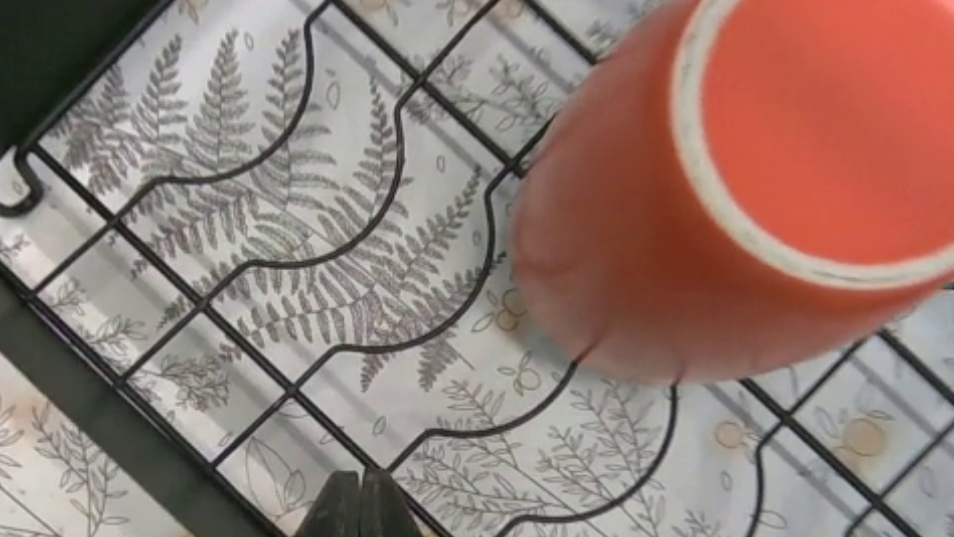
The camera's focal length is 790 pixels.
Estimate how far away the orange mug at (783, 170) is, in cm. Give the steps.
Actual span ≈ 6.5 cm
Endpoints: (664, 4), (891, 319)
Span in the image = sqrt((891 - 664)^2 + (319 - 4)^2) = 388 px
Distance = focal length * actual span / span in the image = 790 * 6.5 / 388 = 13.2 cm
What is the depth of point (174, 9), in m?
0.248
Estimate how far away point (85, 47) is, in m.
0.212
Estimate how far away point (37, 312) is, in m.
0.221
